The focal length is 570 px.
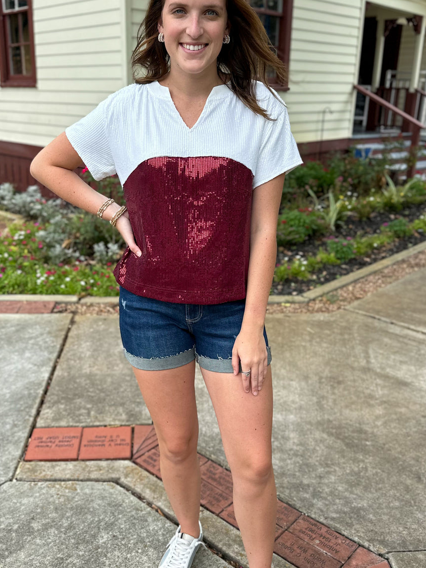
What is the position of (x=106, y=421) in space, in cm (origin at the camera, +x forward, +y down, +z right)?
(296, 72, -56)

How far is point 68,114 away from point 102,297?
3289mm

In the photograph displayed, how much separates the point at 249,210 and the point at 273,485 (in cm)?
86

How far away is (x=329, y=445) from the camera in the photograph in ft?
9.43

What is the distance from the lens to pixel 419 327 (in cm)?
437

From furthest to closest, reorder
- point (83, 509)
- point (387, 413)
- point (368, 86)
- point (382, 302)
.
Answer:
point (368, 86) → point (382, 302) → point (387, 413) → point (83, 509)

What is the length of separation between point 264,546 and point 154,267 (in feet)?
3.17

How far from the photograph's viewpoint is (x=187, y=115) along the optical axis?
1.63 metres

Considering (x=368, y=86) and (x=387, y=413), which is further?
(x=368, y=86)

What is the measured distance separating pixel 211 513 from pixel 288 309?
2510 millimetres

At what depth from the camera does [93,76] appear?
21.2 feet

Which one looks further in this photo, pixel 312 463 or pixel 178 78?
pixel 312 463

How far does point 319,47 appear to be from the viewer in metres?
8.72

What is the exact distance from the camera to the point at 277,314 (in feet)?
15.0

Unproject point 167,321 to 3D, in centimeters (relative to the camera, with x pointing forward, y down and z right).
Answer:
(171, 11, -14)

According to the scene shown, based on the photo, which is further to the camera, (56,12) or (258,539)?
(56,12)

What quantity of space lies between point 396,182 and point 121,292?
881cm

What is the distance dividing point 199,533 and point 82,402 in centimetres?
123

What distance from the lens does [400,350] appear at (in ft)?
13.0

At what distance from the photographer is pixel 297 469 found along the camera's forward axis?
8.80ft

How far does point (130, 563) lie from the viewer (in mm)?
2117

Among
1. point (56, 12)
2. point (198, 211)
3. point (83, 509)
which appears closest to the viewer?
point (198, 211)

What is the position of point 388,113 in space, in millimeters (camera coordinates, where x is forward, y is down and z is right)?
(13102, -3861, 3968)
